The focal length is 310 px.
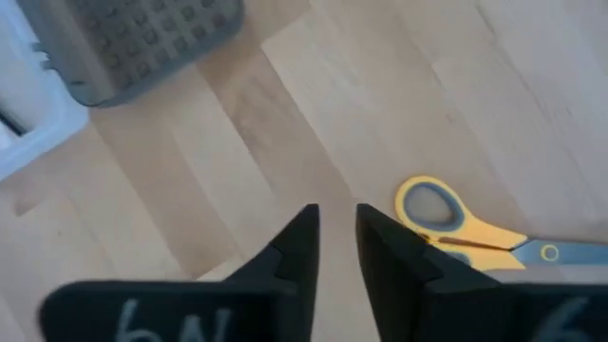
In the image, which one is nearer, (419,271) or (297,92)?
(419,271)

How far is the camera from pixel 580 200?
20.7 centimetres

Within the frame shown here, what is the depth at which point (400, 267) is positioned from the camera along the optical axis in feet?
0.215

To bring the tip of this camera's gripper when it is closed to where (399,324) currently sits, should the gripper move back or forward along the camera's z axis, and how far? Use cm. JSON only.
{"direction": "back", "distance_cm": 4.1}

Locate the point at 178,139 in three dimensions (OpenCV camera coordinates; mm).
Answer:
(-92, -24, 216)

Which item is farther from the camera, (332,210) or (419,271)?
(332,210)

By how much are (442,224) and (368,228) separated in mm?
145

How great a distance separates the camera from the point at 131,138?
217 mm

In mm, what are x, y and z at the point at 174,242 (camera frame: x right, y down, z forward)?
(-95, 50, 217)

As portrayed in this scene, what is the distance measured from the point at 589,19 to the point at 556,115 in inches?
2.64

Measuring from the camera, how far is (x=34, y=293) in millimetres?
221

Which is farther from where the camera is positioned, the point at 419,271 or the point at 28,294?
the point at 28,294

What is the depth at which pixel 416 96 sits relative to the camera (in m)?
0.209

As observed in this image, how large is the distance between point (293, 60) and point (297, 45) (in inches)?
0.44

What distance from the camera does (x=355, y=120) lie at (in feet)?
0.693

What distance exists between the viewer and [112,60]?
0.683ft

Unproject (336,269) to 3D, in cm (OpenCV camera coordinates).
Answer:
(2.0, 6.7, 21.3)

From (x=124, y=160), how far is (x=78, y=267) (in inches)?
3.37

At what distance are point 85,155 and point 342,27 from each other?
8.09 inches

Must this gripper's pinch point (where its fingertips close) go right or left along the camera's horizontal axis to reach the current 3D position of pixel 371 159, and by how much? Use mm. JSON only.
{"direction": "right", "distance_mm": 34}

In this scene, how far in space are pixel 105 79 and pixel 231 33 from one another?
9.2 centimetres

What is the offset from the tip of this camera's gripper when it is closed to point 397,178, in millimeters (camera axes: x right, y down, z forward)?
(51, -15, 102)

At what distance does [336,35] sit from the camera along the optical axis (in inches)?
8.30

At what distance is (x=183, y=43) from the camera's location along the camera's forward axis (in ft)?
0.674

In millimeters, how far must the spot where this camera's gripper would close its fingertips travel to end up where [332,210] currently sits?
104
